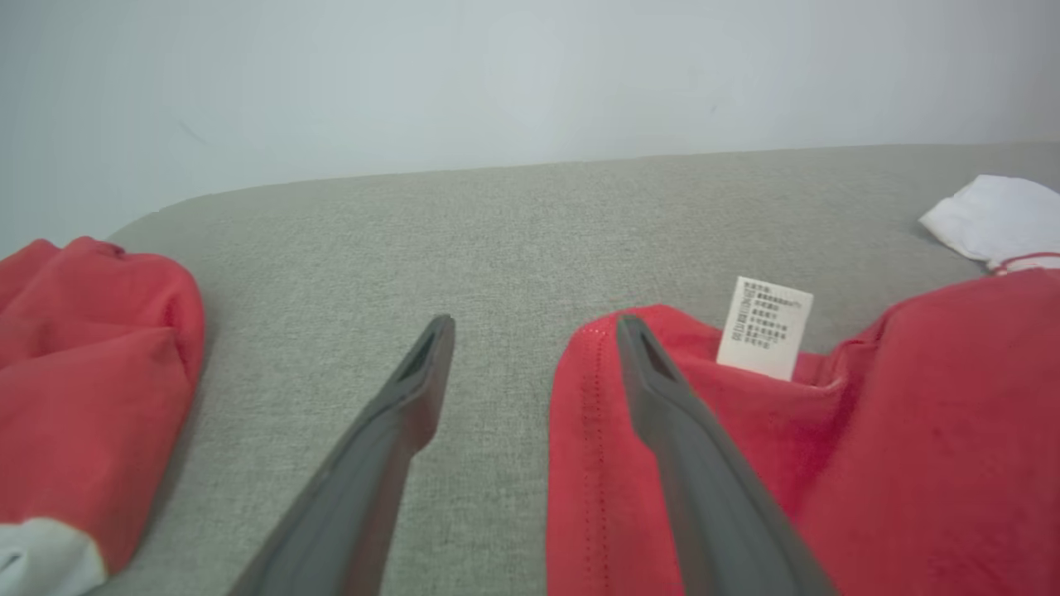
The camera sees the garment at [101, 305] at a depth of 17 cm.
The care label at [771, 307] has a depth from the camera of 14 cm.
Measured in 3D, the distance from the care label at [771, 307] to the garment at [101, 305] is 27 cm.
